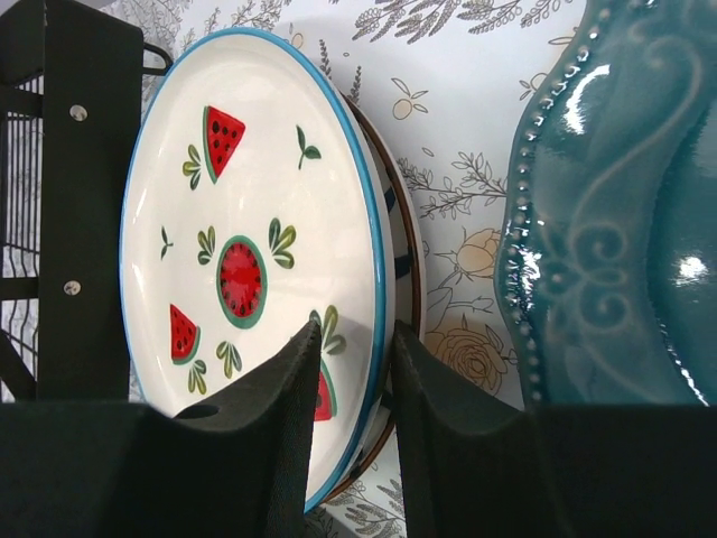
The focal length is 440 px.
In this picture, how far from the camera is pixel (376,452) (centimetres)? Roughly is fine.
About 16 cm.
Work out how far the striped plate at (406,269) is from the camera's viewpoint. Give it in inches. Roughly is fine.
It's about 6 in away.
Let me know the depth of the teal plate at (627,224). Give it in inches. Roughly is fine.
4 in or so.
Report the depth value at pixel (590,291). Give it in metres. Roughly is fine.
Its depth is about 0.12 m.
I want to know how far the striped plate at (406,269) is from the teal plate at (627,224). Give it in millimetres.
Around 64 mm.
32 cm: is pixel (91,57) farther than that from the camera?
nope
